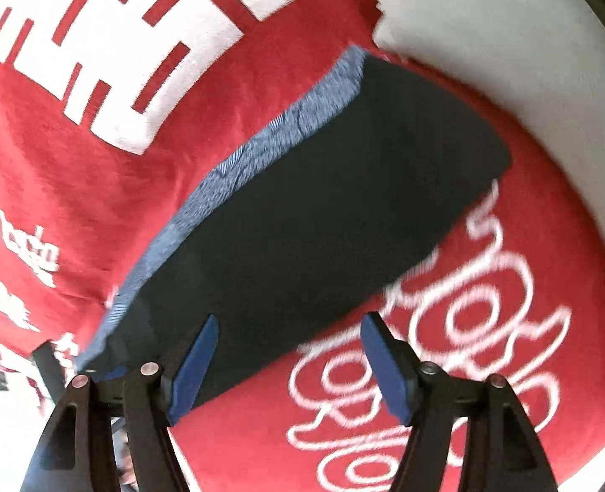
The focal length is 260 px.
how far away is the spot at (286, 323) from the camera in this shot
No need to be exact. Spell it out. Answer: eighteen centimetres
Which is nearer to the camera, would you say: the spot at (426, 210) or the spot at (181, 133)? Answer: the spot at (426, 210)
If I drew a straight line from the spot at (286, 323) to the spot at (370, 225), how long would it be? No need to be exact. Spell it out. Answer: nine centimetres
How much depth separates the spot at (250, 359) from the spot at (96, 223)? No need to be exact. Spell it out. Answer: eight centimetres
